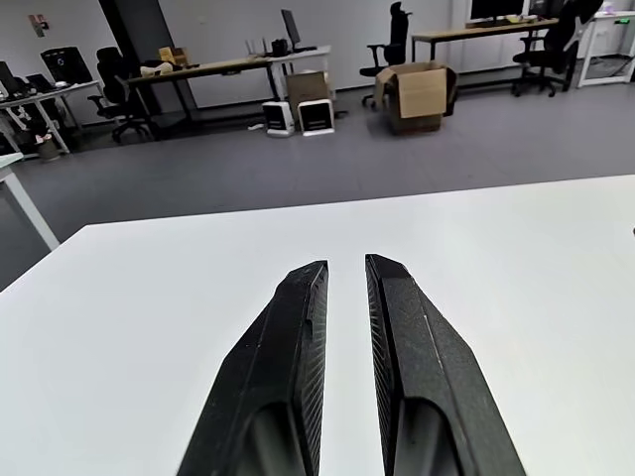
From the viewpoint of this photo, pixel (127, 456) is 22 cm away.
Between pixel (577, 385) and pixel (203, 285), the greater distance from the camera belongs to pixel (203, 285).
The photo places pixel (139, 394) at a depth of 25 cm.
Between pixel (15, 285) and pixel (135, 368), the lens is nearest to pixel (135, 368).
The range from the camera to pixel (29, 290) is 41 cm.
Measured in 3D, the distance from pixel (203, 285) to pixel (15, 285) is 31 cm.
